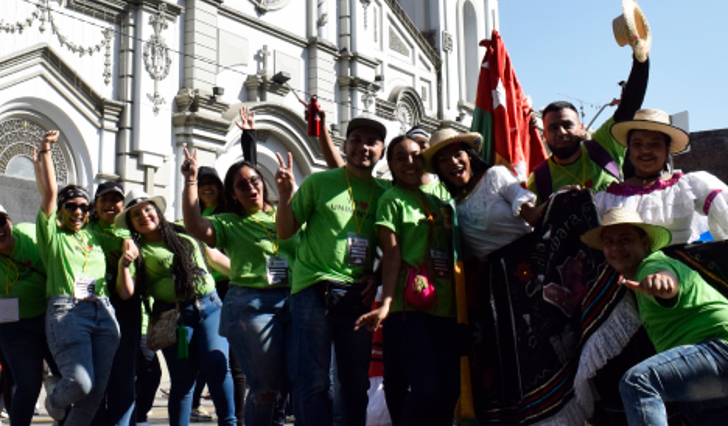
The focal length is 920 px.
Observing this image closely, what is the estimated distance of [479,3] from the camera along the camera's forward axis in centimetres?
2827

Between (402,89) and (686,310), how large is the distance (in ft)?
66.4

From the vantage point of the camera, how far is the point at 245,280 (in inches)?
212

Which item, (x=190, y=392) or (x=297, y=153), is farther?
(x=297, y=153)

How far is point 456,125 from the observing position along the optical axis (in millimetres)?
26236

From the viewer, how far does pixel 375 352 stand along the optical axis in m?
7.62

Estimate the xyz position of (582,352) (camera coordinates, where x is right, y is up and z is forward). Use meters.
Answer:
(1.06, -0.68, 4.50)

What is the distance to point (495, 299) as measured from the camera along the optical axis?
198 inches

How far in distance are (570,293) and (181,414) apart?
2.63m

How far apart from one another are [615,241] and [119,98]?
13.2 meters

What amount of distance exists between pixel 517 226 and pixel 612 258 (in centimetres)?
74

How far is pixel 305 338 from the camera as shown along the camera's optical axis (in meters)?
4.76

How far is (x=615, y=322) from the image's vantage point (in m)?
4.45

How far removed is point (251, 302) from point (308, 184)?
2.64 ft

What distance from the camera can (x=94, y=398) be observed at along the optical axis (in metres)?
5.35

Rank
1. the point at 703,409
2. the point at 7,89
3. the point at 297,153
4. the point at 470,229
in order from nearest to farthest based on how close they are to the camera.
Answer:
the point at 703,409
the point at 470,229
the point at 7,89
the point at 297,153

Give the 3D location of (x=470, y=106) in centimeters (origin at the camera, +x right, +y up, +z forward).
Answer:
(309, 309, 2698)

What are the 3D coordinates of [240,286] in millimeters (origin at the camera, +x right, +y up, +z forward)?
(-732, -437, 5402)

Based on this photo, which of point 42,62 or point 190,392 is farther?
point 42,62

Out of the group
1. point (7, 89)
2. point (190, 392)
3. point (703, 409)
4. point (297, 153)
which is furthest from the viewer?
point (297, 153)

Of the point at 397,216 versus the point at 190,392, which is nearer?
the point at 397,216

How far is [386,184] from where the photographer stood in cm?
523

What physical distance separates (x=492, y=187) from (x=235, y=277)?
5.24 feet
